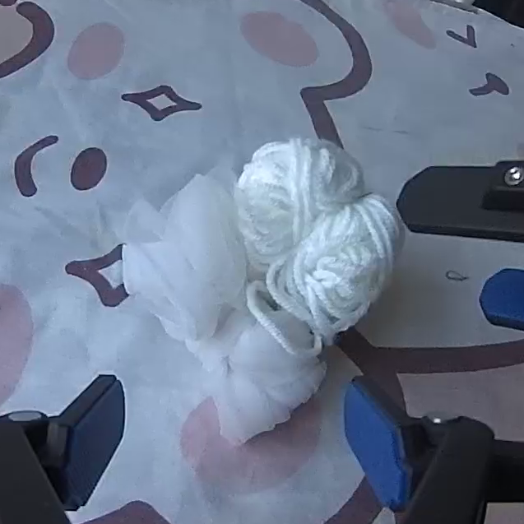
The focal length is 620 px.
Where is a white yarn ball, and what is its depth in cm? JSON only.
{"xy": [299, 178], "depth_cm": 19.3}
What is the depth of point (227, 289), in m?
0.187
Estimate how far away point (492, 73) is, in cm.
37.6
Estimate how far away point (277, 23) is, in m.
0.348
